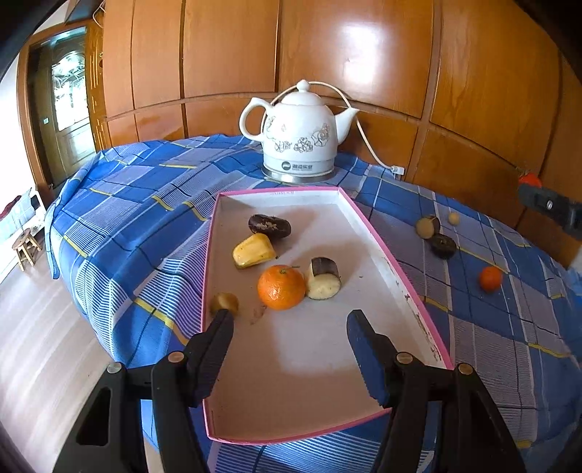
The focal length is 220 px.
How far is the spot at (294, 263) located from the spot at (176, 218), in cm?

Around 17.7 cm.

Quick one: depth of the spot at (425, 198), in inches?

Around 16.4 in.

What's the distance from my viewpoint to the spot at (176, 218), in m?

Around 0.281 m.

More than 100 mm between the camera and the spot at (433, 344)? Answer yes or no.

Yes.

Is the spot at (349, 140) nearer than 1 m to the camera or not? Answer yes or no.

Yes.

